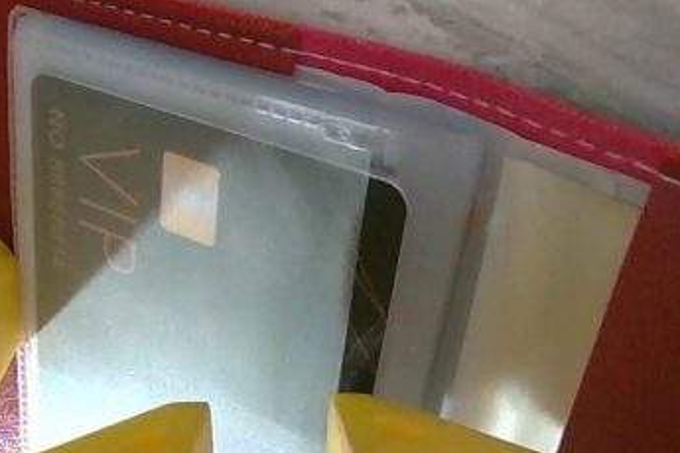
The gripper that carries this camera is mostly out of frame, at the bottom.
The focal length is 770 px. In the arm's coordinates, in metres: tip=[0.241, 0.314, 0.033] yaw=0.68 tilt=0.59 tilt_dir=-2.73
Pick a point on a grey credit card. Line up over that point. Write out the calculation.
Grey credit card: pixel (213, 264)
Going straight down, the gripper lands at: (295, 408)
Error right in the picture ~ -0.011 m
Error up in the picture ~ 0.018 m
Picture right, in the arm's axes = (cos(yaw), sin(yaw)) = (cos(0.68), sin(0.68)) = (0.778, 0.629)
Picture up, in the arm's axes = (-sin(yaw), cos(yaw)) = (-0.629, 0.778)
Move = error right * picture right + error up * picture up = -0.011 * (0.778, 0.629) + 0.018 * (-0.629, 0.778) = (-0.020, 0.007) m
New position = tip + move = (0.241, 0.314) + (-0.020, 0.007) = (0.221, 0.321) m
Distance to move = sqrt((-0.020)**2 + 0.007**2) = 0.021 m
Lined up before the move (within 0.02 m)? 0.021 >= 0.02, so no
